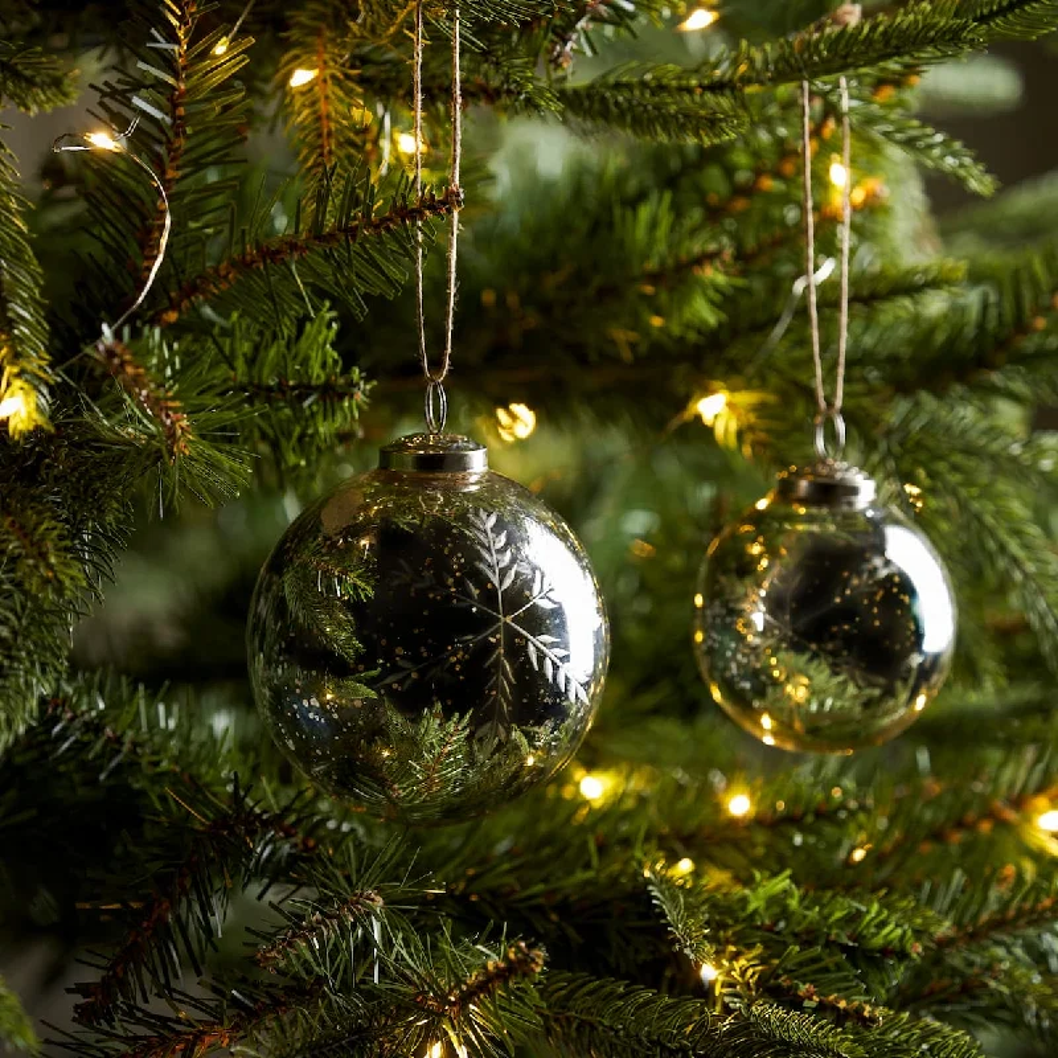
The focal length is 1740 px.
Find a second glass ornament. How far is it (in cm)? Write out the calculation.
Location: (824, 614)
Opposite edges: (816, 466), (829, 751)
Size in pixels = sqrt((829 - 816)^2 + (751 - 466)^2) = 285 px
Physical size ≈ 7.2 cm
Distance from the camera = focal length * physical size / size in pixels = 1740 * 7.2 / 285 = 44.0 cm
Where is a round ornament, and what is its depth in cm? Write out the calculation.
Location: (427, 635)
Opposite edges: (419, 820), (438, 434)
Size in pixels = sqrt((438 - 419)^2 + (820 - 434)^2) = 386 px
Physical size ≈ 8.1 cm
Distance from the camera = focal length * physical size / size in pixels = 1740 * 8.1 / 386 = 36.5 cm
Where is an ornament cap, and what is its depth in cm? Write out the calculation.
Location: (434, 454)
Opposite edges: (378, 454), (487, 455)
Size in pixels = sqrt((487 - 378)^2 + (455 - 454)^2) = 109 px
Physical size ≈ 2.4 cm
Distance from the camera = focal length * physical size / size in pixels = 1740 * 2.4 / 109 = 38.3 cm
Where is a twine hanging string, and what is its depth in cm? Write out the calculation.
Location: (844, 273)
Opposite edges: (828, 458), (839, 80)
Size in pixels = sqrt((839 - 828)^2 + (458 - 80)^2) = 378 px
Physical size ≈ 10.2 cm
Distance from the camera = focal length * physical size / size in pixels = 1740 * 10.2 / 378 = 47.0 cm
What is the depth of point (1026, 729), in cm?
56.1
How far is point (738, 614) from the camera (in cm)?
44.0
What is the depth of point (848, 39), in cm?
38.0
